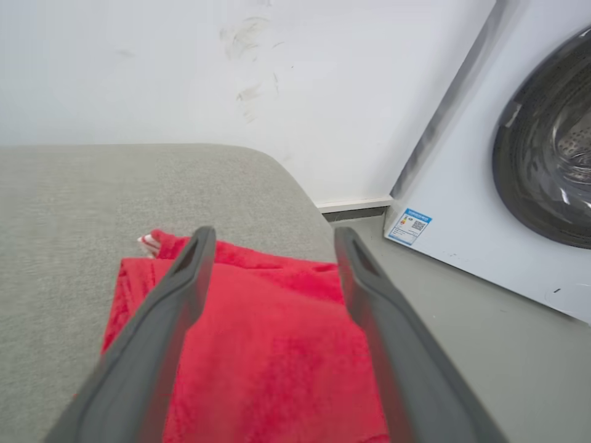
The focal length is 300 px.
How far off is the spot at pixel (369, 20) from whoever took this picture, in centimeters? 53.5
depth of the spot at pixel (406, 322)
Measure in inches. 2.8
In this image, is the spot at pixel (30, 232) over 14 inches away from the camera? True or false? false
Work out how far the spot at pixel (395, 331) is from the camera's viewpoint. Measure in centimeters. 7.0
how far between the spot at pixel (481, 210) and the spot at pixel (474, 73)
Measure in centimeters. 32.6
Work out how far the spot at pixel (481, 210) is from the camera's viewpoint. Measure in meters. 0.779
